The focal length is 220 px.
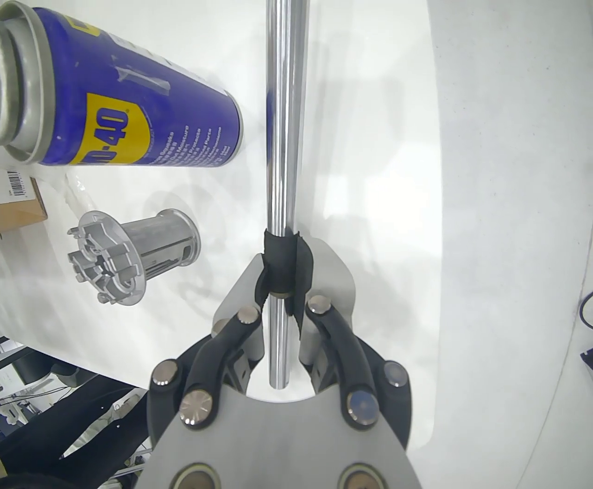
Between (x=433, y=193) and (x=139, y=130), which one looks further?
(x=433, y=193)

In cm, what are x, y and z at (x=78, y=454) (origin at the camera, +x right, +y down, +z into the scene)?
(-69.2, 67.8, 66.0)

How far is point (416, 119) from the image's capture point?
3.94 inches

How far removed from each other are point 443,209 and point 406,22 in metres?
0.09

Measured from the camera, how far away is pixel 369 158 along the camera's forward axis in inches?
4.42

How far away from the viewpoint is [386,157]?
10.9 centimetres

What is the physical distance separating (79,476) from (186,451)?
1.09 m

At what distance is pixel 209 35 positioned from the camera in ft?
0.39

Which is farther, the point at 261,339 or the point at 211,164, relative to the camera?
the point at 211,164

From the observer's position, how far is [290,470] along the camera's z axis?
0.157 ft

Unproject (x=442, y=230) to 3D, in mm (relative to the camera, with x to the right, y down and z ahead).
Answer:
(77, -8, 112)

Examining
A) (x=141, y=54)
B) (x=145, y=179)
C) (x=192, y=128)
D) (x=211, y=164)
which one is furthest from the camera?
(x=145, y=179)

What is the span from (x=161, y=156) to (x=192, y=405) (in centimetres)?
9.0

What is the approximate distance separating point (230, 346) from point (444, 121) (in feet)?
0.42

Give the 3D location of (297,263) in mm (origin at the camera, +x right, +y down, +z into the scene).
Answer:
(3, 10, 115)

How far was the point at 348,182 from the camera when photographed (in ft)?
0.39

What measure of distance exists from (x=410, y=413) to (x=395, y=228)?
83mm

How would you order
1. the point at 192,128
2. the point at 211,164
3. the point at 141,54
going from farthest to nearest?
the point at 211,164 → the point at 192,128 → the point at 141,54

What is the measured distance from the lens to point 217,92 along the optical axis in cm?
11.0

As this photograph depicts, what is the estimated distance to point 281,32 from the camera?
7.2 cm

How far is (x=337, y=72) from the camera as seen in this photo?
105 millimetres

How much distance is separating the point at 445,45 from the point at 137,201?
0.22 m

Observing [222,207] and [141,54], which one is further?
[222,207]
